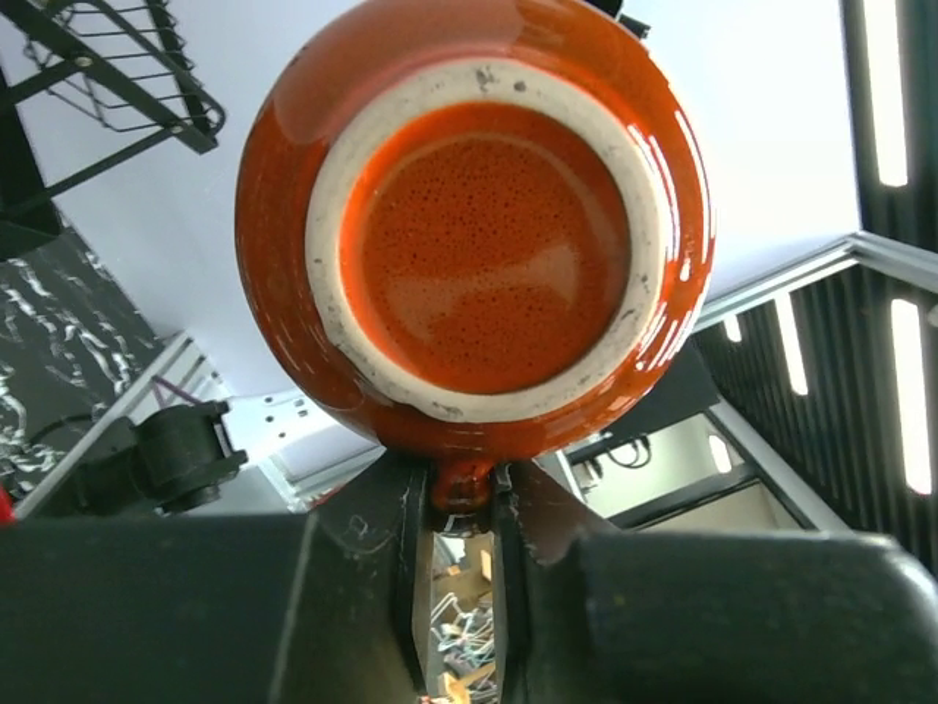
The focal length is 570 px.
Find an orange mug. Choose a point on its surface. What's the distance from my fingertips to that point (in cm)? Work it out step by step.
Where the fingertips would meet: pixel (463, 431), depth ≈ 14.9 cm
Orange mug: pixel (477, 220), depth ≈ 8.2 cm
Forward = object depth - fingertip depth = 8.2 - 14.9 = -6.7 cm
Right of the fingertips ≈ 0.3 cm
Down from the fingertips ≈ -3.9 cm
Distance = √(forward² + right² + down²) = √((-6.7)² + 0.3² + (-3.9)²) = 7.8 cm
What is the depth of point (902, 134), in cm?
225.6
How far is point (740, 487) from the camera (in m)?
4.564
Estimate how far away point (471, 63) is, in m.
0.074
